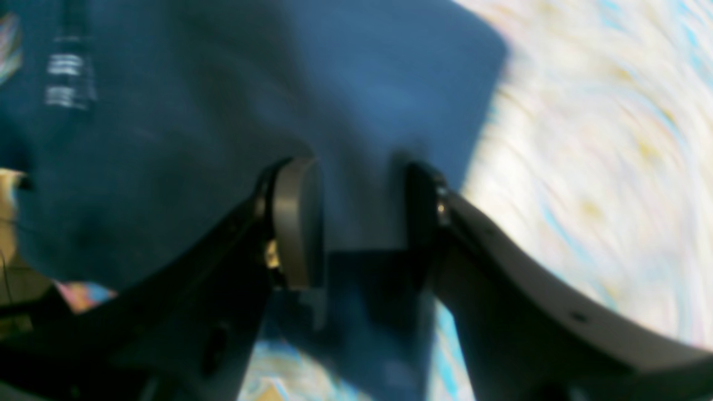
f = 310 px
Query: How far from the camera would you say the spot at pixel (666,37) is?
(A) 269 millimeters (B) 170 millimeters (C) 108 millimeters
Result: (B) 170 millimeters
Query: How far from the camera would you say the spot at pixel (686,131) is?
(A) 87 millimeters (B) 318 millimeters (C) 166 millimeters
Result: (C) 166 millimeters
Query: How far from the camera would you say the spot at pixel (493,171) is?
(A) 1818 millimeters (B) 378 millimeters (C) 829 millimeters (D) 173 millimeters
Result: (D) 173 millimeters
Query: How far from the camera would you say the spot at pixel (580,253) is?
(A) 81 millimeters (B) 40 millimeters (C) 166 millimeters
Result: (C) 166 millimeters
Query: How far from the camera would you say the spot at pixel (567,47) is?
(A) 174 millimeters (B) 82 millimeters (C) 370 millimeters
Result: (A) 174 millimeters
